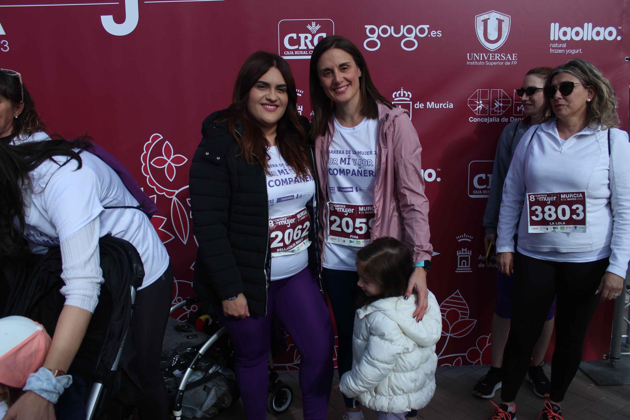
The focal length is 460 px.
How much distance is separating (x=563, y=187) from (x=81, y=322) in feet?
7.47

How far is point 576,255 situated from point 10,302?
2.57m

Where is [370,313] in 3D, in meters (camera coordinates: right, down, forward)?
(0.26, 0.48, 2.13)

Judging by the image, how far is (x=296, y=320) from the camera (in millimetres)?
2293

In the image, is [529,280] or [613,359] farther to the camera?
[613,359]

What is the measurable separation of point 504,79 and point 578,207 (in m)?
1.20

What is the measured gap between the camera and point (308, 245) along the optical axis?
2365 mm

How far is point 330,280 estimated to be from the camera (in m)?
2.47

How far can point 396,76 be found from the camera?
3.16 metres

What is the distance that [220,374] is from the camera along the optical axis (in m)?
2.84

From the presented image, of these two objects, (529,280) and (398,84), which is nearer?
(529,280)

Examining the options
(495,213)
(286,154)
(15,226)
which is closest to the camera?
(15,226)

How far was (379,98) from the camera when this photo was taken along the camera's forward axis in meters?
2.37

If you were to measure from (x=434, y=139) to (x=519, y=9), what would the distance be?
1.01m

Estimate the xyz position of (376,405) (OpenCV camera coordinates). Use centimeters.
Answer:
(29, 92, 217)

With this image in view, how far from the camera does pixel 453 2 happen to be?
122 inches

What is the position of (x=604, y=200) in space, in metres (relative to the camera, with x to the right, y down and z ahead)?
(1.49, -0.05, 2.37)

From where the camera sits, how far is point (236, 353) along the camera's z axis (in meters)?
2.29

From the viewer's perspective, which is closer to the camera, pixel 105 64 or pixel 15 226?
pixel 15 226

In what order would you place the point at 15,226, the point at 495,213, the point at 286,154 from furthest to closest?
1. the point at 495,213
2. the point at 286,154
3. the point at 15,226

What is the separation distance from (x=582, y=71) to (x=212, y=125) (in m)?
1.88

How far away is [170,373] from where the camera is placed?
263 cm

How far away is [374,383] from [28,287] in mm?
1447
